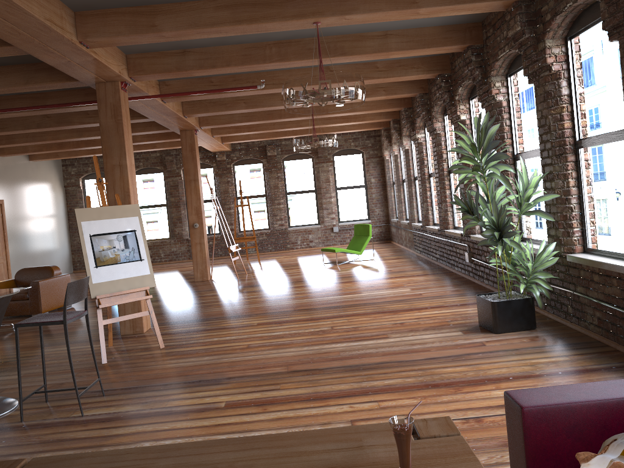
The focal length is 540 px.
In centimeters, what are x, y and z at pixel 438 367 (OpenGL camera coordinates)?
(100, -126, -428)

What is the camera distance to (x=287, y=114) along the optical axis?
11.0 meters

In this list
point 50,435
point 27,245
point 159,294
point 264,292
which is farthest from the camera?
point 27,245

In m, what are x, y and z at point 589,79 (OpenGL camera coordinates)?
(2.44, 1.14, -4.74)

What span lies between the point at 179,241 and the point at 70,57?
1075 cm

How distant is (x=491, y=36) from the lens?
6304 millimetres

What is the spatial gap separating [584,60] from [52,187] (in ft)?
45.9

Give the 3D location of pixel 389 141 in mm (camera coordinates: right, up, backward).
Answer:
(1991, 1756, -13945)

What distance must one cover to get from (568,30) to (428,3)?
129cm

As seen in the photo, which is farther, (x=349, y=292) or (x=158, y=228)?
(x=158, y=228)

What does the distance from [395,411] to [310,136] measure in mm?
6277

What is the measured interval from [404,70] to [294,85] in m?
3.58

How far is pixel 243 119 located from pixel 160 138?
2542 mm

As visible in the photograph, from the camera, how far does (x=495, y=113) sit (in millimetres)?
6582

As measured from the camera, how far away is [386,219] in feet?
52.0

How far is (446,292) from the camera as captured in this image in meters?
7.32

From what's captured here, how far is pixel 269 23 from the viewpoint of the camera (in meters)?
5.11

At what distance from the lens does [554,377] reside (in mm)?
3832

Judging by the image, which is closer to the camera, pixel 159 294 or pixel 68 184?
pixel 159 294

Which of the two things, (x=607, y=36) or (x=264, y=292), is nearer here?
(x=607, y=36)

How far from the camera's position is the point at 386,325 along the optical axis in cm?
584

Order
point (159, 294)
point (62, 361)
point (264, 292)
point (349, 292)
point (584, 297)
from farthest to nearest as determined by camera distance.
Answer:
point (159, 294) > point (264, 292) > point (349, 292) > point (62, 361) > point (584, 297)

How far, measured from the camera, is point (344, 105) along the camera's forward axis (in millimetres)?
5573
